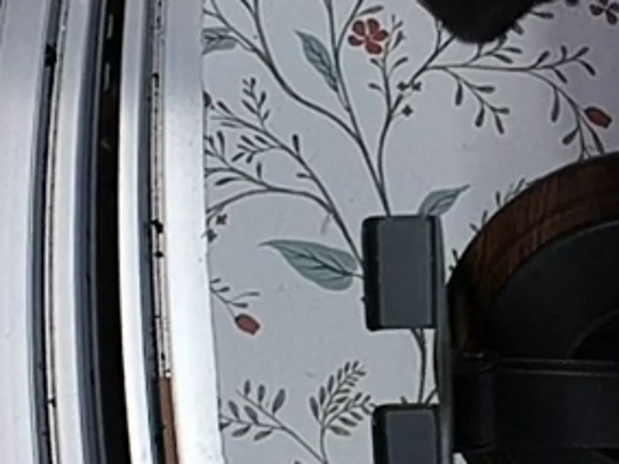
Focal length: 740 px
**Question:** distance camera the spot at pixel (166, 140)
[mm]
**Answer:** 274 mm.

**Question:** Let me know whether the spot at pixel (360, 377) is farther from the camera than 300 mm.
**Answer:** nope

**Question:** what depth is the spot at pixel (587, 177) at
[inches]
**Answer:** The depth is 5.3 in.

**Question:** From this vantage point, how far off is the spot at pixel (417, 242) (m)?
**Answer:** Estimated at 0.143 m.

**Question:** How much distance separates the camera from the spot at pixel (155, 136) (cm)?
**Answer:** I'd estimate 27.6 cm.

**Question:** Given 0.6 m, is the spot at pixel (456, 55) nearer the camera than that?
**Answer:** yep

